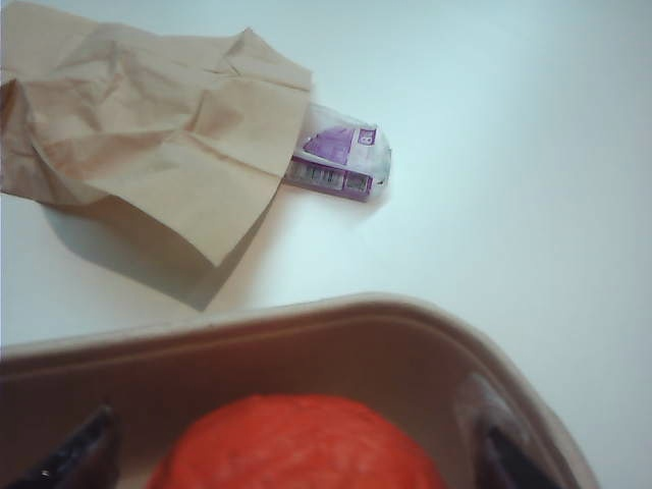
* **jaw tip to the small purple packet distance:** 0.174 m.
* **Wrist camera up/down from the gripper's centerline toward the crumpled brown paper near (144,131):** Up.
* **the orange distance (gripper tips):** 0.010 m.
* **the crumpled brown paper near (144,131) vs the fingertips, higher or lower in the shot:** Higher.
